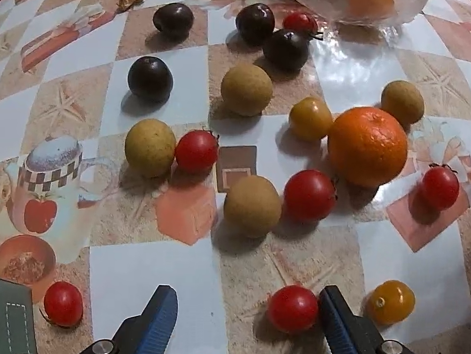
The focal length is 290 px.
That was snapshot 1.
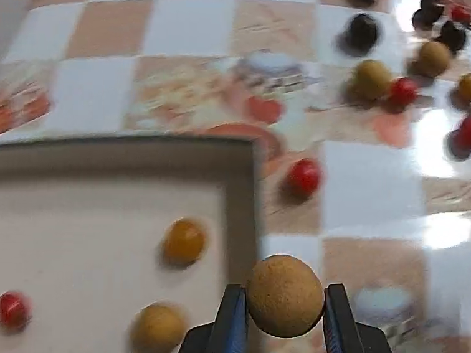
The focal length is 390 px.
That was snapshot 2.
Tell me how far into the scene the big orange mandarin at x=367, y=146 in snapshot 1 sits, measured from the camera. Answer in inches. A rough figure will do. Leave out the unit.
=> 4
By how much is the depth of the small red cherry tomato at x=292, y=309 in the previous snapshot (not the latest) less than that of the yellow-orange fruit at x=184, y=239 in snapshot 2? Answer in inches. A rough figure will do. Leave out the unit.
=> 4
